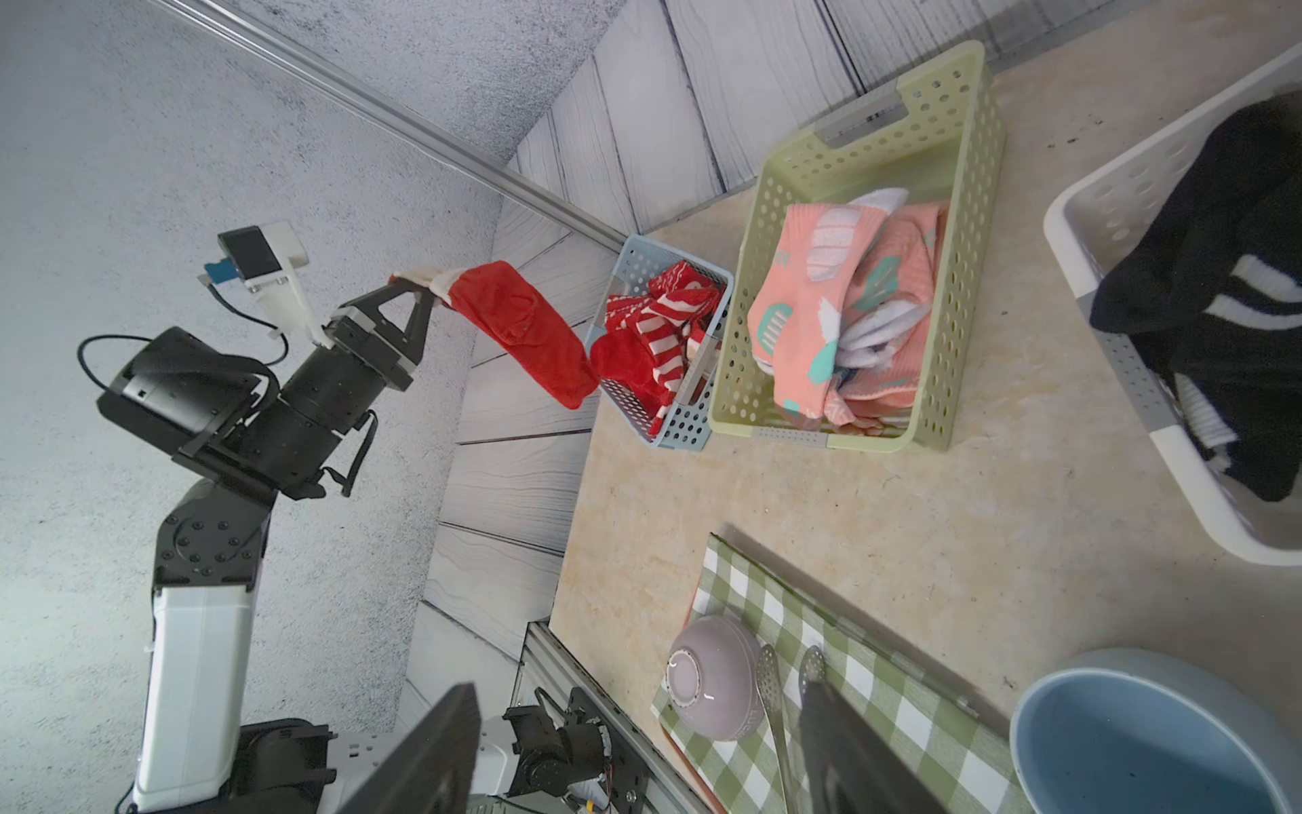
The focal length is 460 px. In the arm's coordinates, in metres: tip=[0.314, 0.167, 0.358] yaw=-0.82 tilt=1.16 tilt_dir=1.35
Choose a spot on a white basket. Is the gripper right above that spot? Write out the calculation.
White basket: pixel (1100, 216)
Spot straight below the gripper: (1074, 658)
Gap right in the picture ≈ 0.087 m
Gap up in the picture ≈ 0.234 m
Picture right, in the arm's axes = (cos(yaw), sin(yaw)) = (cos(-0.82), sin(-0.82)) = (0.682, -0.731)
Picture up, in the arm's axes = (-sin(yaw), cos(yaw)) = (0.731, 0.682)
Move = gap right × picture right + gap up × picture up = 0.087 × (0.682, -0.731) + 0.234 × (0.731, 0.682) = (0.230, 0.096) m
Goal = tip + move = (0.314, 0.167) + (0.230, 0.096) = (0.544, 0.263) m
Distance to move = √(0.230² + 0.096²) = 0.249 m
Lined up (within 0.02 m)? 0.249 ≥ 0.02, so no
